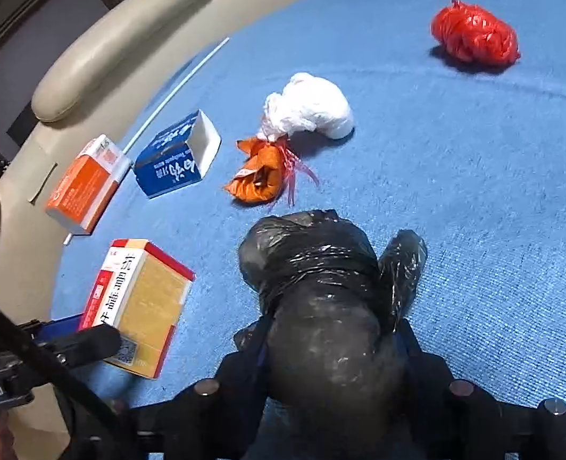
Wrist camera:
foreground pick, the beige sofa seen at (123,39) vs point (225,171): Point (225,171).
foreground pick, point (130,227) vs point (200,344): Point (200,344).
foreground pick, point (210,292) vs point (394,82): Point (210,292).
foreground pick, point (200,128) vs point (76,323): Point (76,323).
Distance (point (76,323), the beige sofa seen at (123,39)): 63.0 cm.
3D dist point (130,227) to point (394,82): 30.2 cm.
